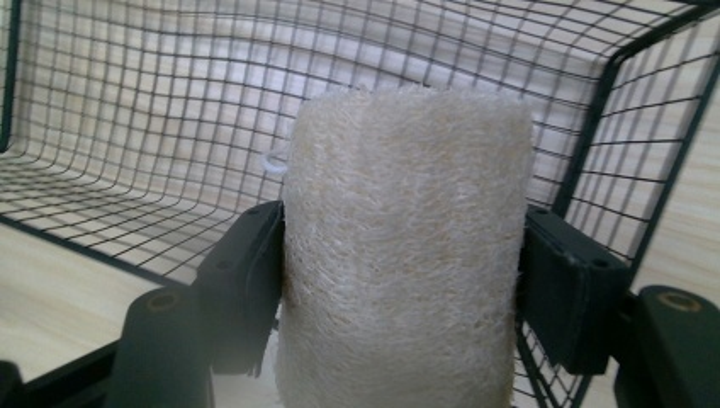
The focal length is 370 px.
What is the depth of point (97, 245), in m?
0.263
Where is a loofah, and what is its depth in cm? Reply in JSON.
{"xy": [408, 162], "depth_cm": 7.2}
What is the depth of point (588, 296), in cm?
6.7
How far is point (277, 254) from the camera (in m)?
0.088
